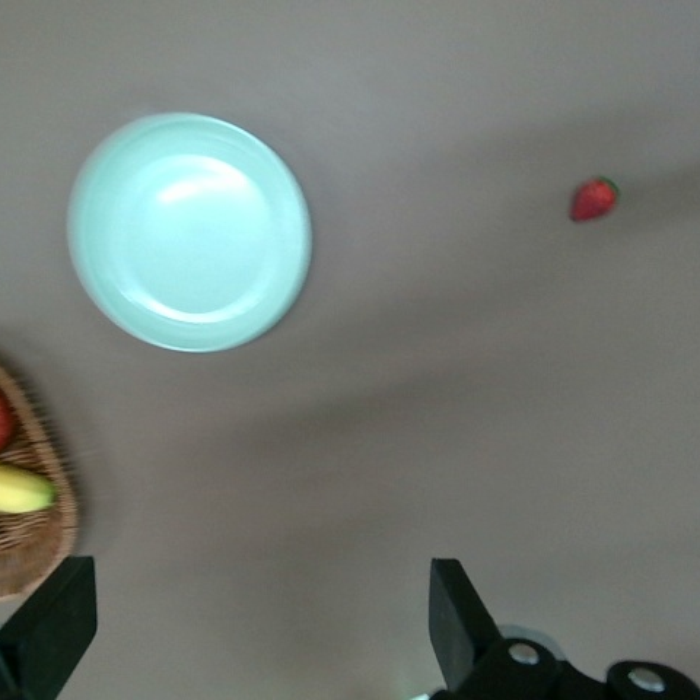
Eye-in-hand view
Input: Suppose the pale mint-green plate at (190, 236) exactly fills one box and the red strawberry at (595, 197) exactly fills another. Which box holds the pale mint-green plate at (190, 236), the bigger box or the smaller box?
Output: the bigger box
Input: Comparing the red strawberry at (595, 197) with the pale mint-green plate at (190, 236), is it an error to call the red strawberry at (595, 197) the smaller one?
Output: no
